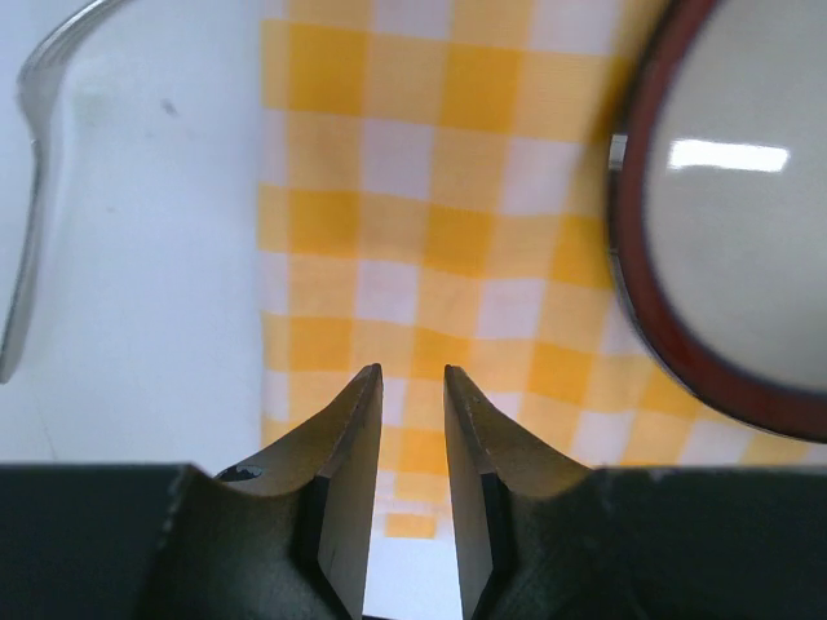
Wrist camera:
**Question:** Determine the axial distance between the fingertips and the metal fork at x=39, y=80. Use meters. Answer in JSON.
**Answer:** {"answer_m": 0.098}

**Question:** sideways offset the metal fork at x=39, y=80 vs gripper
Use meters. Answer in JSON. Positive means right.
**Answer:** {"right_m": -0.133}

